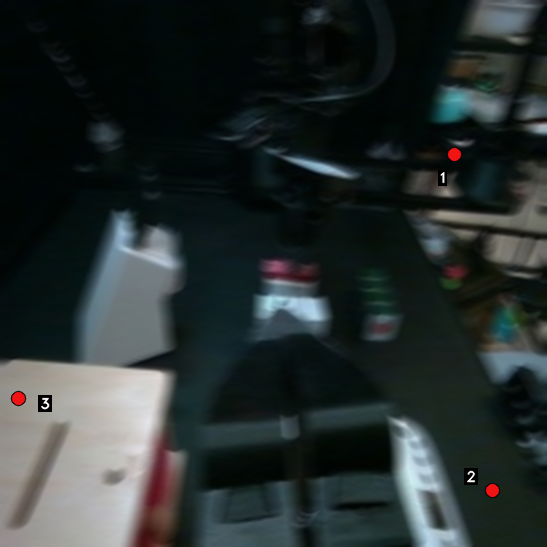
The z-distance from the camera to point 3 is 261 millimetres.
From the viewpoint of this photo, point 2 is 369 millimetres away.
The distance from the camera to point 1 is 852 millimetres.
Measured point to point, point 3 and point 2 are 470 millimetres apart.
